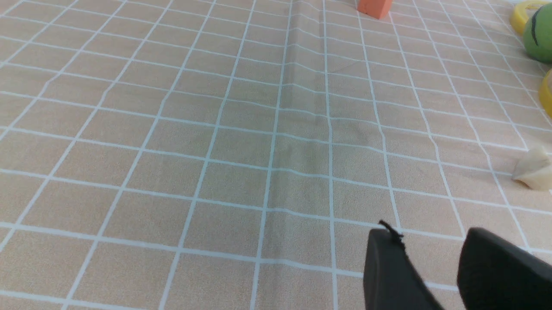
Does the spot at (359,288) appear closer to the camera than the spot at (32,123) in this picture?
yep

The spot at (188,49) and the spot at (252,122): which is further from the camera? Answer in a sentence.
I'd go with the spot at (188,49).

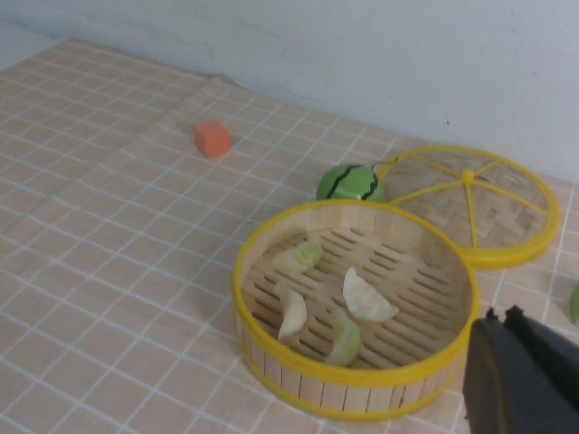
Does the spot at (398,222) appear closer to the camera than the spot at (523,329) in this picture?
nope

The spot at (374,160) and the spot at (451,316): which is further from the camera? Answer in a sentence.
I'd go with the spot at (374,160).

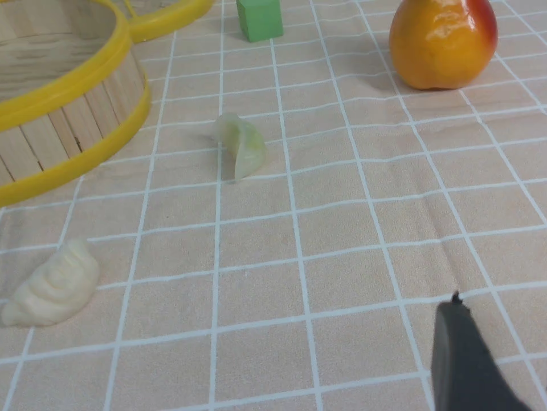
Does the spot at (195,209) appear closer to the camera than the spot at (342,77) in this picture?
yep

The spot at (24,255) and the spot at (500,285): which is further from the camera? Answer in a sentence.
I'd go with the spot at (24,255).

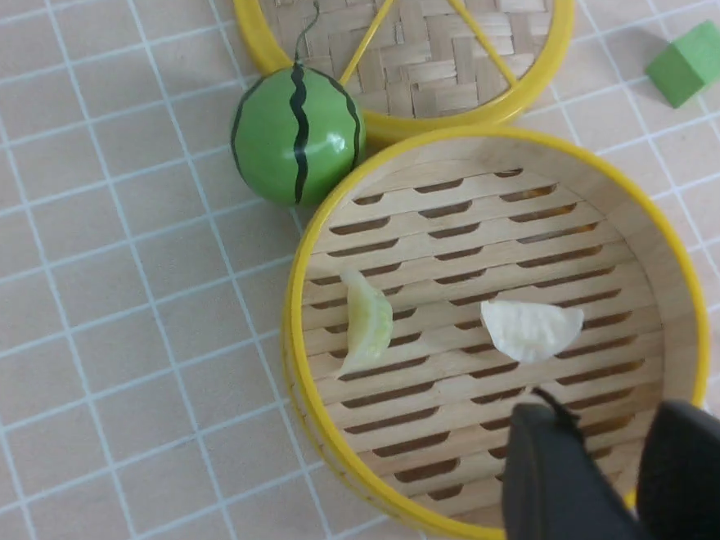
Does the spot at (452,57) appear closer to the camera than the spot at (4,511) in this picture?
nope

